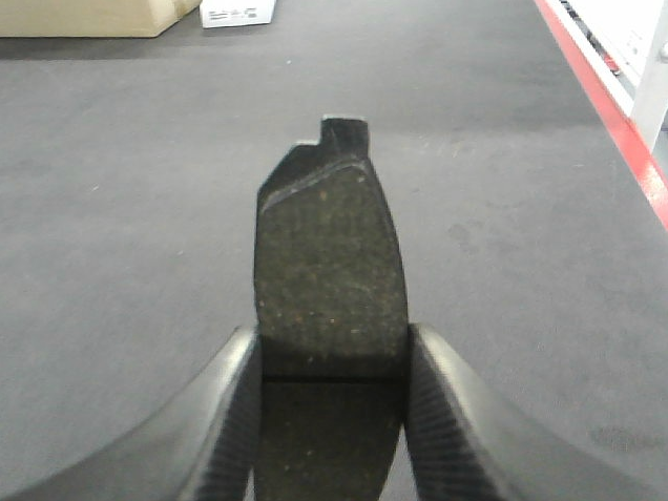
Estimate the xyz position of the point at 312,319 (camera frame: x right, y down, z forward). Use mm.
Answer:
(-5, 17, 129)

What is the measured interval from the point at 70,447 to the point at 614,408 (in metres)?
0.36

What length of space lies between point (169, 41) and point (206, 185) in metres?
0.54

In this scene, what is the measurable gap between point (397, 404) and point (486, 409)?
0.150 ft

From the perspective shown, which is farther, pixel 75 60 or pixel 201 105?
pixel 75 60

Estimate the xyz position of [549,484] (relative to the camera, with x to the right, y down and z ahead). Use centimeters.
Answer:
(2.7, 2.9, 6.6)

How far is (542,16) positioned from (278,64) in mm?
494

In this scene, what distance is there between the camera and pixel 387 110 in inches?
27.68

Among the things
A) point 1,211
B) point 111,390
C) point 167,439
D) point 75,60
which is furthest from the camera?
point 75,60

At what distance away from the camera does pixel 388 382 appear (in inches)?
5.13

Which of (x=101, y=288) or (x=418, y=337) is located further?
(x=101, y=288)

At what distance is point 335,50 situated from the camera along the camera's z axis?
889 mm

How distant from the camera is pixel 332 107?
0.72 m

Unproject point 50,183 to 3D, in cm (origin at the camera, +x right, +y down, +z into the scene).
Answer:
(-33.5, -8.0, 61.5)

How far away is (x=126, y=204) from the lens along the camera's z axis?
57.1cm

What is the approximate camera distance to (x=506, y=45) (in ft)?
2.79

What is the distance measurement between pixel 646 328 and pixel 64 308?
1.547ft

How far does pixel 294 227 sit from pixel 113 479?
70mm

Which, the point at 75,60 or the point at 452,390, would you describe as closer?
the point at 452,390

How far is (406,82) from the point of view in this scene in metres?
0.77

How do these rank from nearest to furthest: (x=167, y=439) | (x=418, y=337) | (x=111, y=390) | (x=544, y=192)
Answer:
(x=167, y=439) < (x=418, y=337) < (x=111, y=390) < (x=544, y=192)

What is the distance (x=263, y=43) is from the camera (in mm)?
939

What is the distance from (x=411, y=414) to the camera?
0.397 ft
